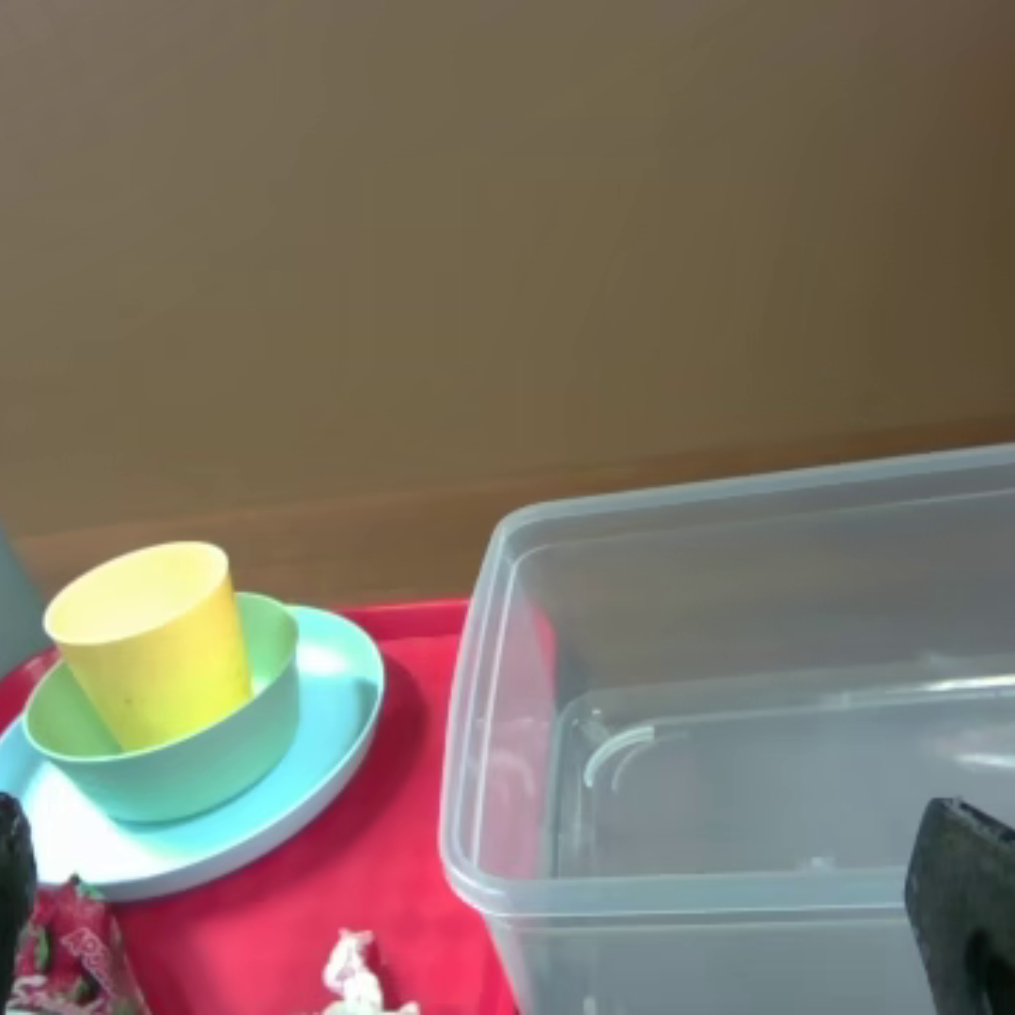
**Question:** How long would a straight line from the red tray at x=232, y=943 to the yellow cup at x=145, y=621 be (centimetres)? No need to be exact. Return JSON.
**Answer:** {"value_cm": 12}

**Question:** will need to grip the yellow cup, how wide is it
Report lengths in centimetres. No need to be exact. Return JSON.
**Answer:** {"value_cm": 6}

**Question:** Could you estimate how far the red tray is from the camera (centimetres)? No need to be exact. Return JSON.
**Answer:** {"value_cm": 32}

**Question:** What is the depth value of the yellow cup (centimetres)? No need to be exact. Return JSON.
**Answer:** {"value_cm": 35}

